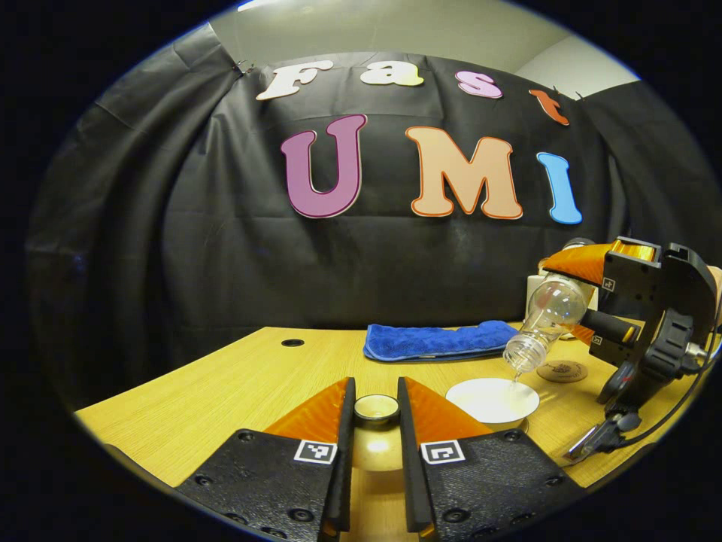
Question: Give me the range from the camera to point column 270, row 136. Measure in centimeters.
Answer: 63.9

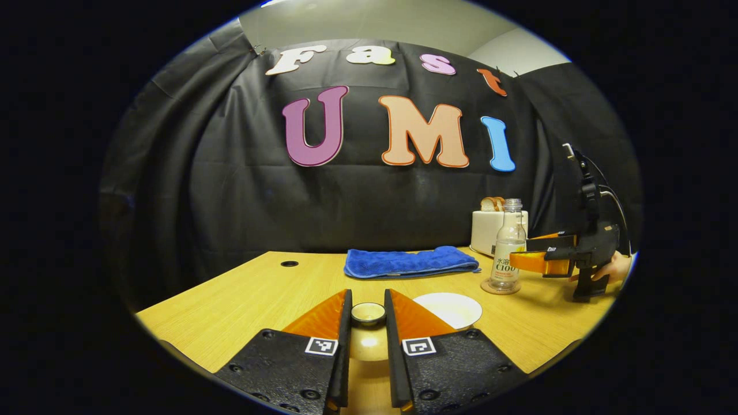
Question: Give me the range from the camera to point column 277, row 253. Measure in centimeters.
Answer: 60.1

